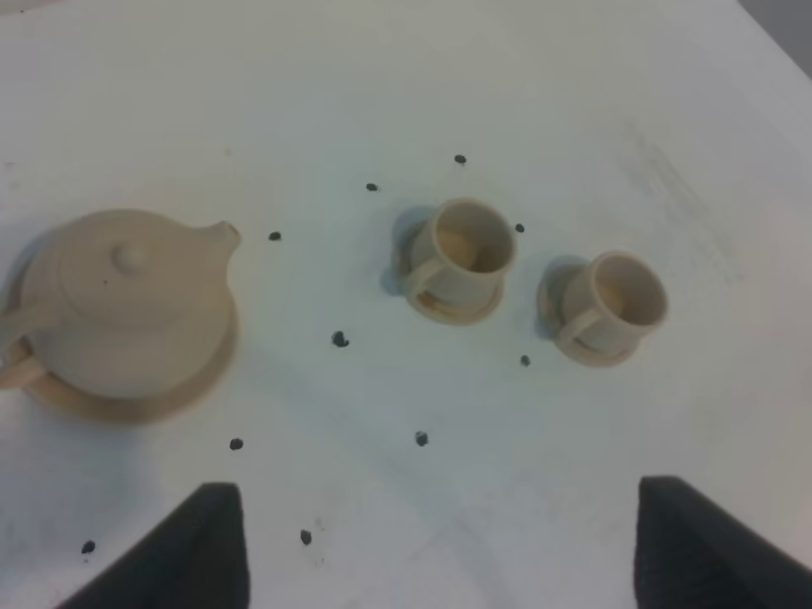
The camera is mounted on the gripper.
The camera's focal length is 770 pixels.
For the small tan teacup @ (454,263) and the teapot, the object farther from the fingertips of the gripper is the small tan teacup.
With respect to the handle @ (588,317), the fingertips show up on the left side of the frame.
